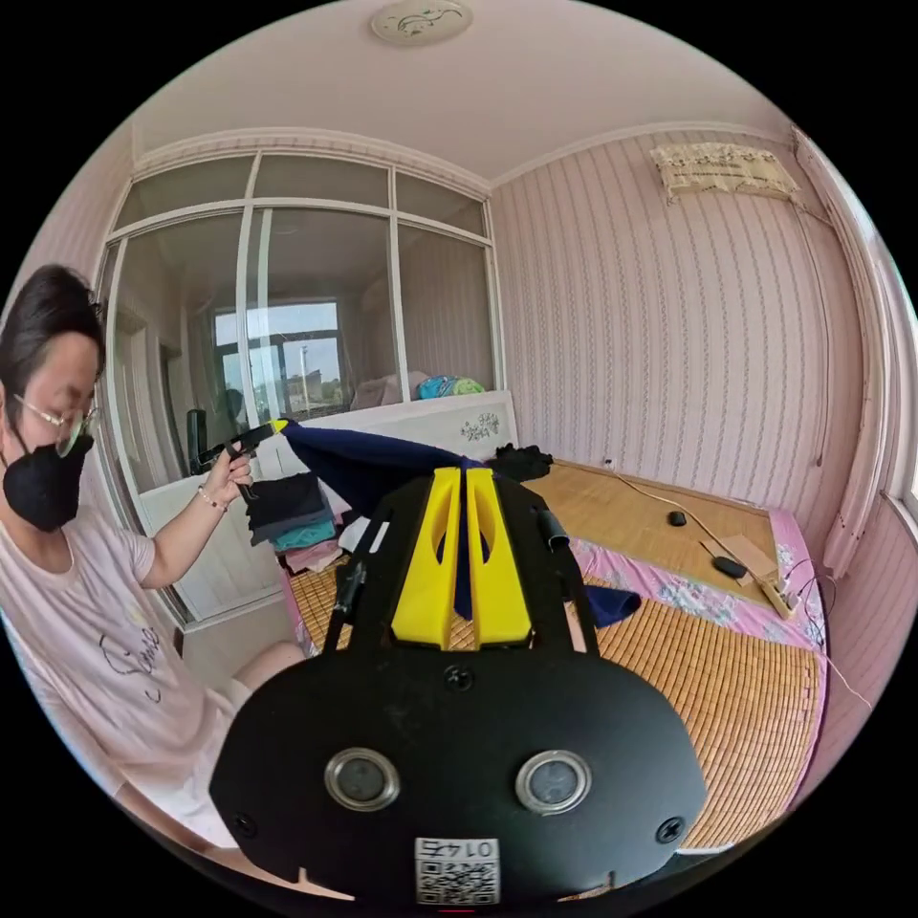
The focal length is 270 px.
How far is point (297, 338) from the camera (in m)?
1.18
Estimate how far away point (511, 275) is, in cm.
165.1
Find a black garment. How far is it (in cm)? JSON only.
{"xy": [527, 464], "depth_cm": 157.3}
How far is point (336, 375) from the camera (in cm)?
135.7
